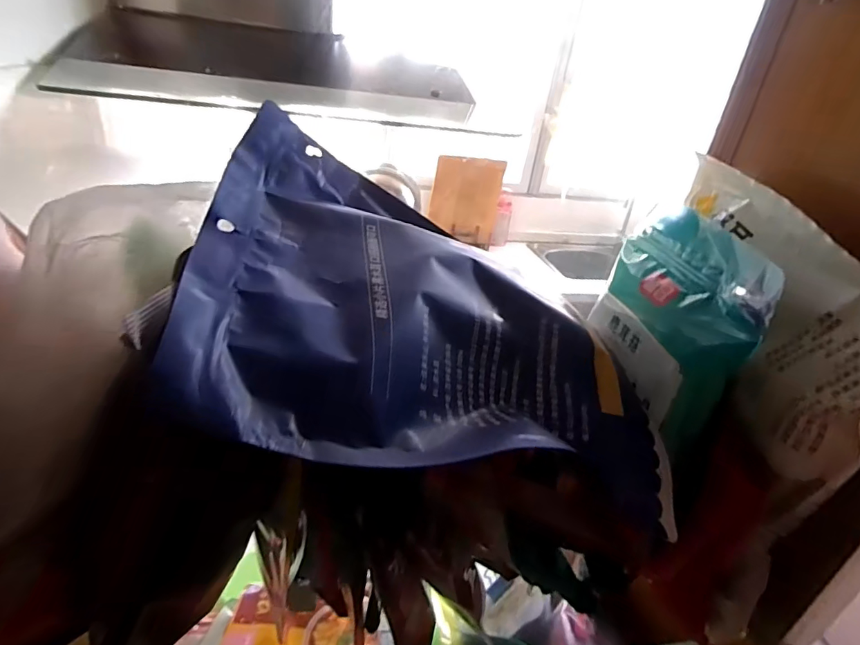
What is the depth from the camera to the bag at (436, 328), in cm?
28.7
